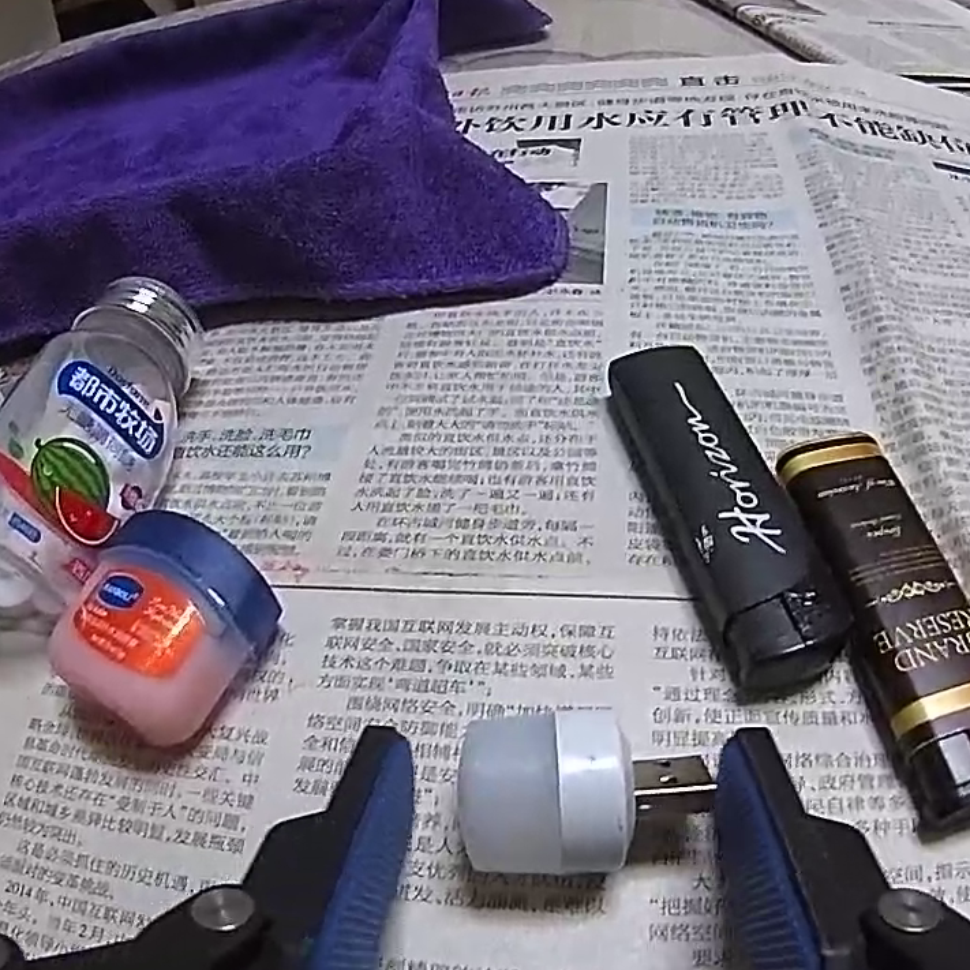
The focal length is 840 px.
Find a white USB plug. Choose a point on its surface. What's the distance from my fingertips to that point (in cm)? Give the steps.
Where the fingertips would meet: at (571, 770), depth ≈ 12.9 cm
White USB plug: at (550, 791), depth ≈ 10.6 cm
Ahead = object depth - fingertip depth = 10.6 - 12.9 = -2.3 cm
Right of the fingertips ≈ -0.3 cm
Down from the fingertips ≈ -0.4 cm
Straight-line distance = sqrt(ahead^2 + right^2 + down^2) = sqrt((-2.3)^2 + (-0.3)^2 + (-0.4)^2) = 2.4 cm
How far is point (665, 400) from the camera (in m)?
0.168
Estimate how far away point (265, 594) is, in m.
0.138
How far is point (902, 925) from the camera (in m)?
0.070
